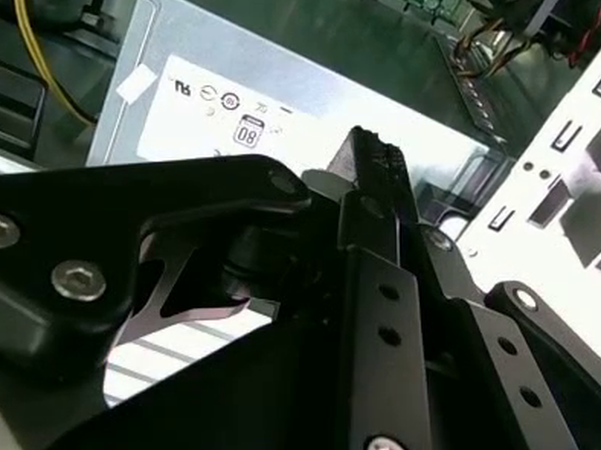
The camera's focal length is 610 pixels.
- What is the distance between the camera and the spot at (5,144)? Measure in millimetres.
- 227 mm or so.
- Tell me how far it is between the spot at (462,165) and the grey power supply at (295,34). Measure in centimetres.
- About 7.8 cm.
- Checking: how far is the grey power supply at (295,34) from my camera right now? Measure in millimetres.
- The depth is 218 mm.
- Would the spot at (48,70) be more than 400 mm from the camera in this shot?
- no
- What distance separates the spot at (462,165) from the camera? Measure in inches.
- About 8.7 in.
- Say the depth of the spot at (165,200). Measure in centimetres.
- Roughly 9.7 cm.
